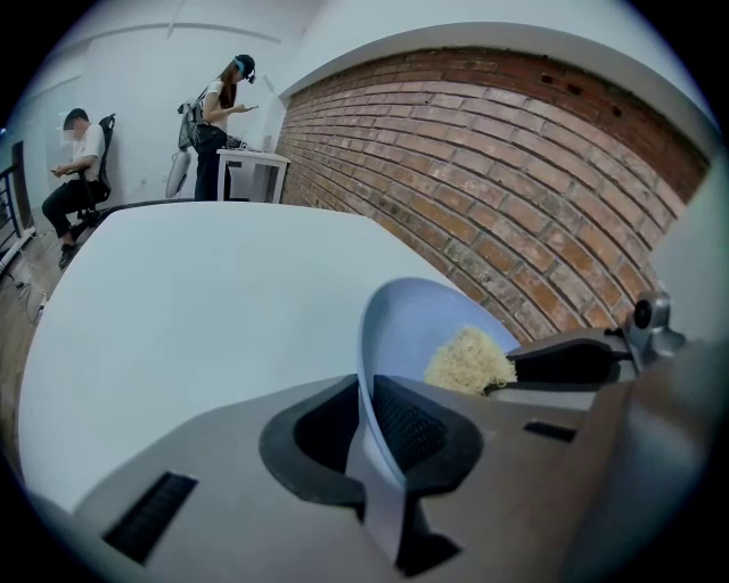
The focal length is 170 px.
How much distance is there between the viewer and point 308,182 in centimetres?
101.2

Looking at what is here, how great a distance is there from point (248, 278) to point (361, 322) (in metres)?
0.119

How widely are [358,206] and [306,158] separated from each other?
2.447 feet

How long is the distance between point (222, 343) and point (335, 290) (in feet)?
0.386

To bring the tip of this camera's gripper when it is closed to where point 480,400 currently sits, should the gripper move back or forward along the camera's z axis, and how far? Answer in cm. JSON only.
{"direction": "back", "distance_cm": 5.5}

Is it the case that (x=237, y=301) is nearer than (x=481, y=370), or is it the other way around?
(x=481, y=370)

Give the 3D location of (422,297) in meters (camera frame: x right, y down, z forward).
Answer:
(0.068, 0.007, 0.194)

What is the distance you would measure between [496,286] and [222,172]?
1.806 m

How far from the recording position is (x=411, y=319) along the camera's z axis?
6.83 inches

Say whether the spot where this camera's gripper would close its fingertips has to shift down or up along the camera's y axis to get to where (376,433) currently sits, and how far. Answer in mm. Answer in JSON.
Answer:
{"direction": "down", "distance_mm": 28}

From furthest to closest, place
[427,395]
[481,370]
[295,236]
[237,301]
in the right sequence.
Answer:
[295,236] → [237,301] → [481,370] → [427,395]

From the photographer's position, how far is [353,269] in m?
0.235

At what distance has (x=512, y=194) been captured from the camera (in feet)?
0.980

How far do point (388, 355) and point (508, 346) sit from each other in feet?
0.603

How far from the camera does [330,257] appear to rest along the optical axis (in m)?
0.235

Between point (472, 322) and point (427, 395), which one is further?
point (472, 322)

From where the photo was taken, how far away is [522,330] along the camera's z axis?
0.325 m

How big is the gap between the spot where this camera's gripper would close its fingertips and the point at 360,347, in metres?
0.019

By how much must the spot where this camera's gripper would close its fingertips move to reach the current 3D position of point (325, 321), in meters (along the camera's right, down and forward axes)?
(-0.041, -0.027, 0.040)

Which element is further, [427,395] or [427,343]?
[427,343]

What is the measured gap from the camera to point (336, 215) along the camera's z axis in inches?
15.48

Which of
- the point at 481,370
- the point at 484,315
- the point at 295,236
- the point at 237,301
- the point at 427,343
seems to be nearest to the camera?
the point at 481,370

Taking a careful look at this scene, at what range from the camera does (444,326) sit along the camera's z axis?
0.187 metres

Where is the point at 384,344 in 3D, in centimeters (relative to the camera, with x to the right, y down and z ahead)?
(1.9, 4.6, 14.6)

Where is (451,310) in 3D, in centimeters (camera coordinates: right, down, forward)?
(11.1, 2.3, 20.2)

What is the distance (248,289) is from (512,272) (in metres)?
0.498

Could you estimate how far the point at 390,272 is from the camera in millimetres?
269
